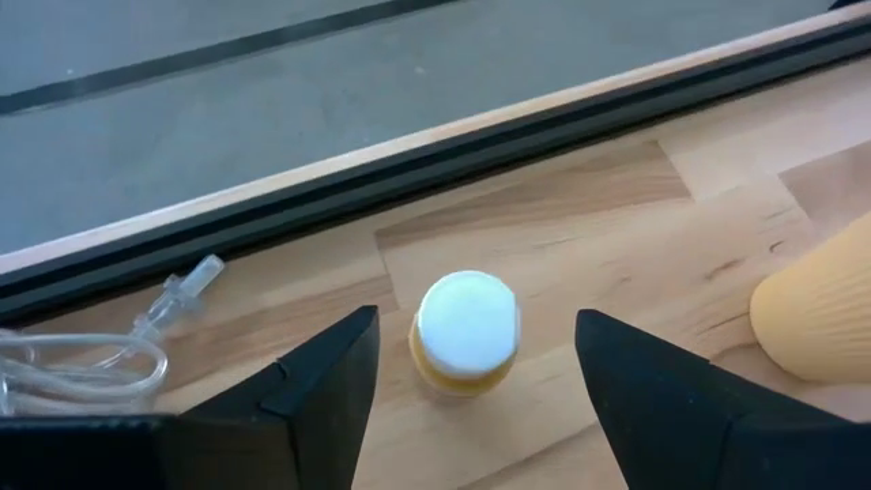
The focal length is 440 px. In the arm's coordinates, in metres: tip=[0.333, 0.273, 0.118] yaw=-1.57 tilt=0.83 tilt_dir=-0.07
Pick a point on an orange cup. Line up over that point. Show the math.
Orange cup: pixel (817, 316)
Going straight down, the gripper lands at: (478, 328)
Error right in the picture ≈ 0.146 m
Error up in the picture ≈ 0.023 m
Picture right, in the arm's axes = (cos(yaw), sin(yaw)) = (cos(-1.57), sin(-1.57)) = (0.001, -1.000)
Picture up, in the arm's axes = (-sin(yaw), cos(yaw)) = (1.000, 0.001)
Move = error right × picture right + error up × picture up = 0.146 × (0.001, -1.000) + 0.023 × (1.000, 0.001) = (0.023, -0.146) m
Goal = tip + move = (0.333, 0.273) + (0.023, -0.146) = (0.356, 0.127) m
Distance to move = √(0.023² + (-0.146)²) = 0.148 m
Lined up already (within 0.02 m)? 0.148 ≥ 0.02, so no
